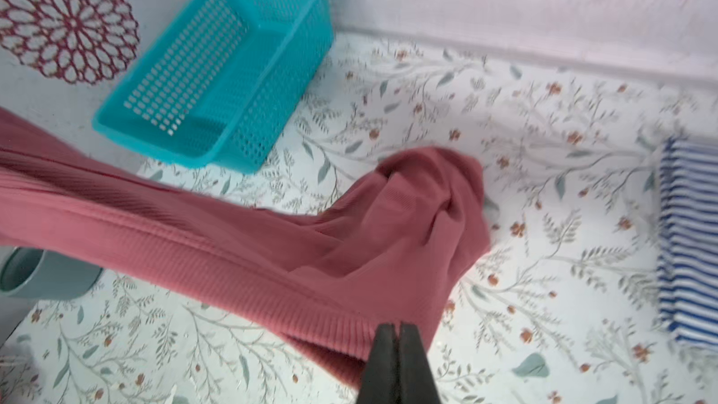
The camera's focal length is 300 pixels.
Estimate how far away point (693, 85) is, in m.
0.373
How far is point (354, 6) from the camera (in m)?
0.552
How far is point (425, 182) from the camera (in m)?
0.352
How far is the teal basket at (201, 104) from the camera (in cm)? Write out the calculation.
Real span ≈ 25.2 cm
Edge pixels: (171, 24), (297, 101)
Span in the image = √((297 - 171)² + (101 - 24)²) = 148 px
Depth = focal length × real span / span in the image = 300 × 25.2 / 148 = 51.1 cm
